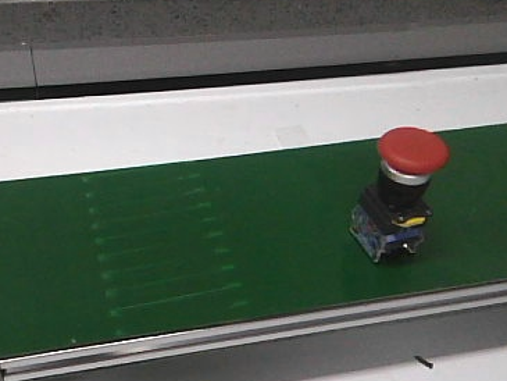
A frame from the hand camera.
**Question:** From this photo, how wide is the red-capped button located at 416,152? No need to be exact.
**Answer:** ~4 centimeters.

